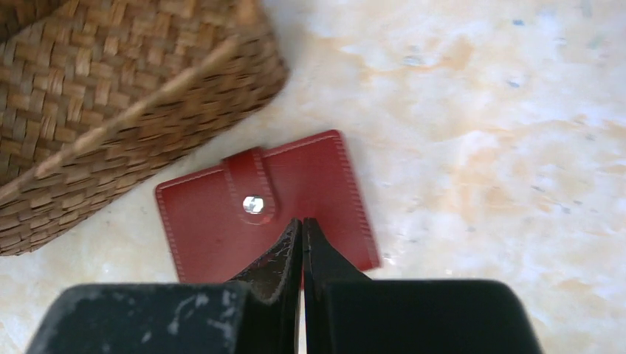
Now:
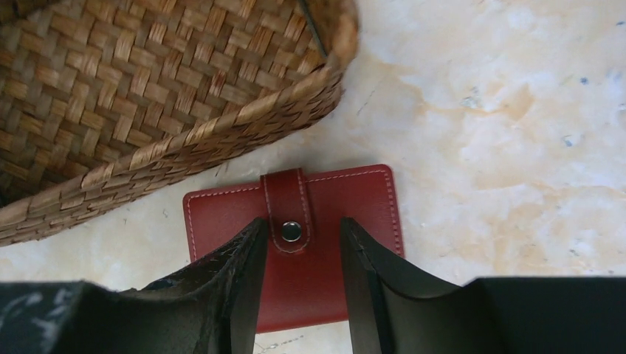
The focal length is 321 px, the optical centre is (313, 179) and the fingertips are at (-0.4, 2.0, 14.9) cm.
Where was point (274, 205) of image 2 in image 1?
[235, 183]
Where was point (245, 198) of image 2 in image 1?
[210, 182]
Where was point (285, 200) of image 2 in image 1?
[245, 177]
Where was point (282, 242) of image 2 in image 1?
[247, 215]
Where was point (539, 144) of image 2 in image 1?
[485, 90]
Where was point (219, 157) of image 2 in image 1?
[177, 146]
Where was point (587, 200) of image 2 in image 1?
[542, 136]
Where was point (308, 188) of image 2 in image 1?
[266, 163]
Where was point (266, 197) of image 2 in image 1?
[227, 176]
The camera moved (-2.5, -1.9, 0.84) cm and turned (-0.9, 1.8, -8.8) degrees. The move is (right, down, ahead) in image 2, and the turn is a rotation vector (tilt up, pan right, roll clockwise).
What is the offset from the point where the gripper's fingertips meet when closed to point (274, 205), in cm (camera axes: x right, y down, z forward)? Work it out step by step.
Match in image 1: (235, 183)
Lens distortion: small
Corrected for the turn = (235, 183) rotated by (0.9, -1.8, 8.8) degrees = (225, 165)
Disparity in x = 225 - 274 = -49 px
Pixels from centre = 225 - 313 = -88 px
Depth = (focal length * move right - pixels from centre * move ahead) / disparity = (321 * (-2.5) - (-88) * 0.84) / (-49) = (-802.5 - (-73.92)) / (-49) = -728.58 / (-49) = 14.9 cm
Right of the camera = (x - centre x) * depth / focal length = (274 - 313) * 14.9 / 321 = -1.8 cm
Down from the camera = (y - centre y) * depth / focal length = (205 - 179) * 14.9 / 321 = 1.2 cm
From the fingertips = (right, down, depth) - fingertips = (-1.8, 1.2, 14.9) - (-0.4, 2.0, 14.9) = (-1.4, -0.8, 0.0) cm
Would the fingertips close on that exact spot? maybe
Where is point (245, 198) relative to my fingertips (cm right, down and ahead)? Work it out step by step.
Match in image 1: (210, 182)
Lens distortion: small
Corrected for the turn = (210, 182) rotated by (0.9, -1.8, 8.8) degrees = (200, 160)
Disparity in x = 200 - 245 = -45 px
Pixels from centre = 200 - 313 = -113 px
Depth = (focal length * move right - pixels from centre * move ahead) / disparity = (321 * (-2.5) - (-113) * 0.84) / (-45) = (-802.5 - (-94.92)) / (-45) = -707.58 / (-45) = 15.7 cm
Right of the camera = (x - centre x) * depth / focal length = (245 - 313) * 15.7 / 321 = -3.3 cm
Down from the camera = (y - centre y) * depth / focal length = (198 - 179) * 15.7 / 321 = 0.9 cm
From the fingertips = (right, down, depth) - fingertips = (-3.3, 0.9, 15.7) - (-0.4, 2.0, 14.9) = (-2.9, -1.1, 0.8) cm
Would the fingertips close on that exact spot? maybe
